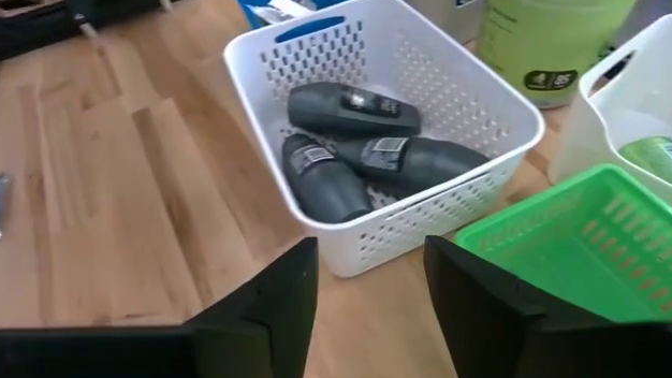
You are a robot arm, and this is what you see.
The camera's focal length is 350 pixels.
<question>How far away does the point at x=572, y=92 sit from the point where this was shot?</question>
<answer>Approx. 0.290 metres.</answer>
<question>the camera and the green tray at x=595, y=248 less than 0.5 metres apart? (Y/N)</question>
<answer>Y.</answer>
<question>Checking: how far is the point at x=5, y=189 from the white basket at x=482, y=98?</question>
<answer>Approx. 0.404 metres.</answer>
